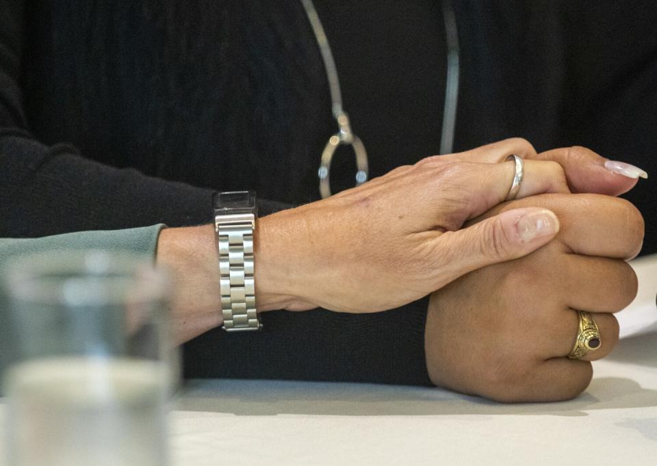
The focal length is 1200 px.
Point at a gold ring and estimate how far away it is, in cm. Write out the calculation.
Position in the image: (586, 337)
Edges: (580, 358), (590, 314)
Apparent size = sqrt((590 - 580)**2 + (358 - 314)**2) = 45 px
Physical size ~ 1.8 cm
Distance from the camera = focal length * physical size / apparent size = 1200 * 1.8 / 45 = 48.0 cm
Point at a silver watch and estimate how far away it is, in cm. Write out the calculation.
Position in the image: (236, 258)
Edges: (233, 191), (240, 329)
Apparent size = sqrt((240 - 233)**2 + (329 - 191)**2) = 138 px
Physical size ~ 5.5 cm
Distance from the camera = focal length * physical size / apparent size = 1200 * 5.5 / 138 = 47.8 cm
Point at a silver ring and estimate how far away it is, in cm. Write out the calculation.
Position in the image: (515, 177)
Edges: (512, 199), (517, 156)
Apparent size = sqrt((517 - 512)**2 + (199 - 156)**2) = 43 px
Physical size ~ 1.8 cm
Distance from the camera = focal length * physical size / apparent size = 1200 * 1.8 / 43 = 50.2 cm
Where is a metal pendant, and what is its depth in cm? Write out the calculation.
Position in the image: (330, 151)
Edges: (328, 196), (348, 117)
Apparent size = sqrt((348 - 328)**2 + (196 - 117)**2) = 81 px
Physical size ~ 4.5 cm
Distance from the camera = focal length * physical size / apparent size = 1200 * 4.5 / 81 = 66.7 cm
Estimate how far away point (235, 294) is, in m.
0.479
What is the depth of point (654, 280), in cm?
58.4
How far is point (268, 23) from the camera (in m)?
0.639
